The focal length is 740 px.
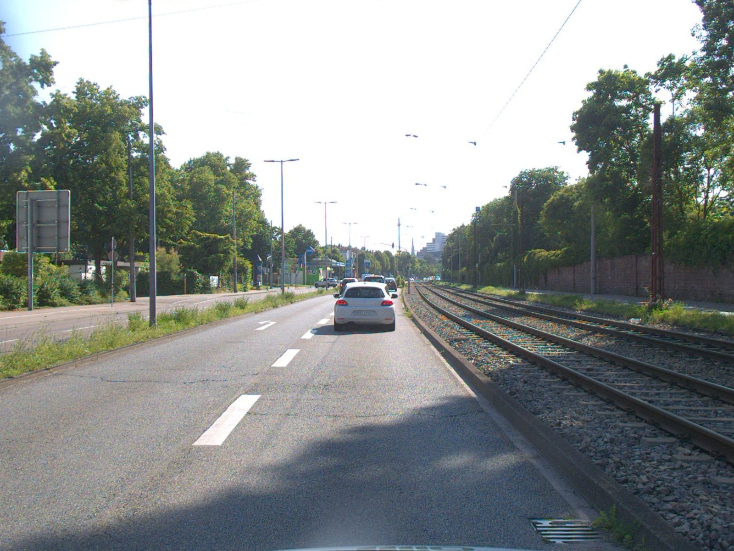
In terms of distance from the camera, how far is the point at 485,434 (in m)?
7.42

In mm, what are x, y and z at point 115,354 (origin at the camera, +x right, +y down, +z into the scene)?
(-4943, 1481, 14663)

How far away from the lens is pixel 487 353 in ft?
47.5

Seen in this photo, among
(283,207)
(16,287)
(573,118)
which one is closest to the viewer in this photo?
(16,287)

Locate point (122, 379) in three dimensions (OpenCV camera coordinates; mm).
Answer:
(-3699, 1492, 11268)

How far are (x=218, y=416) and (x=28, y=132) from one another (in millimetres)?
44164

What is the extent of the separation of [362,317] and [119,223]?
33.4 metres

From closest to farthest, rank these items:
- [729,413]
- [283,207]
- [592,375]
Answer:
[729,413]
[592,375]
[283,207]

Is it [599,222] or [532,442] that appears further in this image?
[599,222]

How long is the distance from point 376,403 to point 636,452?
3.67 m

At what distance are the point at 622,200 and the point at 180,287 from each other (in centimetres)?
4459

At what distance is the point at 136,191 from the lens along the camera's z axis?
56316 mm

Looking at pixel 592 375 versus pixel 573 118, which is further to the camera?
pixel 573 118

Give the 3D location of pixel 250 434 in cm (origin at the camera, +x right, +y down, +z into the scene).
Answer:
(-116, 151, 743)

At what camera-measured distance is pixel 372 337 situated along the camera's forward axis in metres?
20.1

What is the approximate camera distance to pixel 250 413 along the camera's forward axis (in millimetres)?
8598

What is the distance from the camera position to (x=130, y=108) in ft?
175

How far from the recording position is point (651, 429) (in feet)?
22.8

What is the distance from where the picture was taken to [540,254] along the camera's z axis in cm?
7306

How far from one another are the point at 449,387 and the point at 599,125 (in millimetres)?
35196

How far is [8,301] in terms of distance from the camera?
37.0m

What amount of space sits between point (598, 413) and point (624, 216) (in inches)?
1542

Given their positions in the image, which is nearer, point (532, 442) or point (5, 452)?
point (5, 452)
